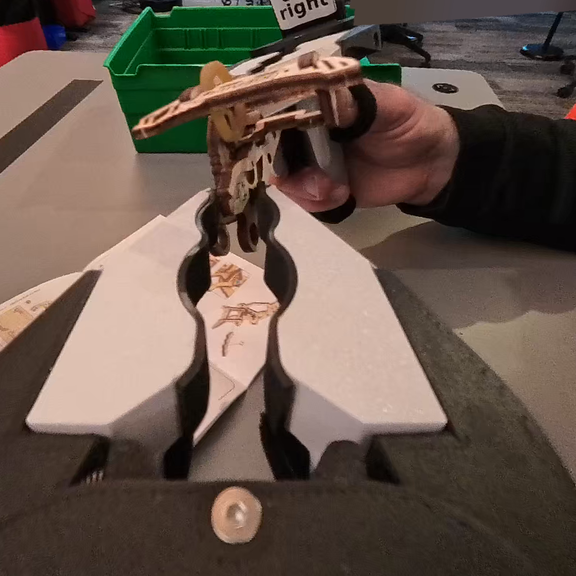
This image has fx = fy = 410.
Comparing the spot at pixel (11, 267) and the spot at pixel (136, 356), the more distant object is the spot at pixel (11, 267).
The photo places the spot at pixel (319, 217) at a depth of 11.2 inches.
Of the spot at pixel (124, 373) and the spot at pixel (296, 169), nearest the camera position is the spot at pixel (124, 373).
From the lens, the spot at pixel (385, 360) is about 3.1 inches away.
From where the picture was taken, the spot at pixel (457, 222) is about 13.2 inches away.
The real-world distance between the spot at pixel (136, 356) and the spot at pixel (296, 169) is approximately 7.6 inches.
